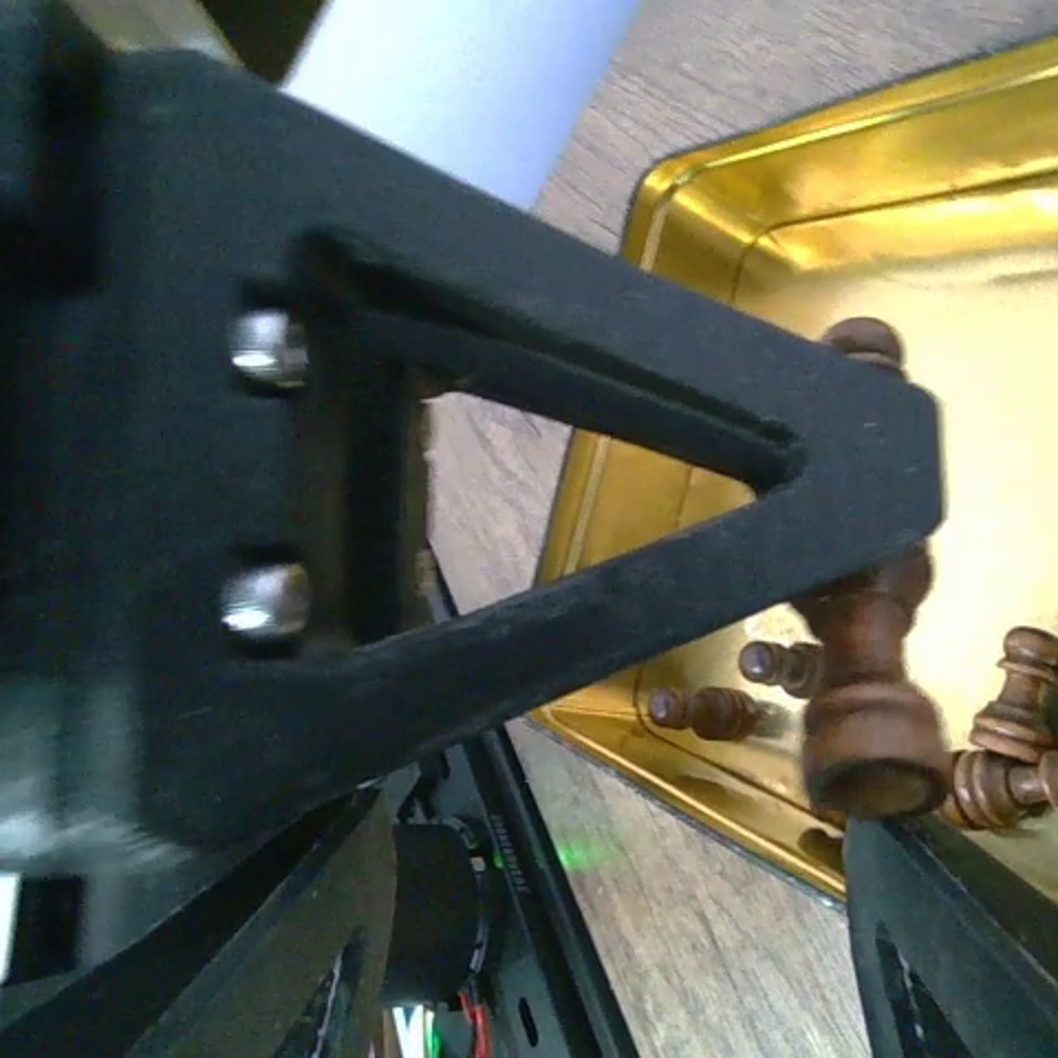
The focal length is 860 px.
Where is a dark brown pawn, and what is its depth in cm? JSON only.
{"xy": [1012, 728], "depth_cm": 17.5}
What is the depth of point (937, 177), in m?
0.221
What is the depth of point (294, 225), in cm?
6.8
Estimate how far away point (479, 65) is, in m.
0.440
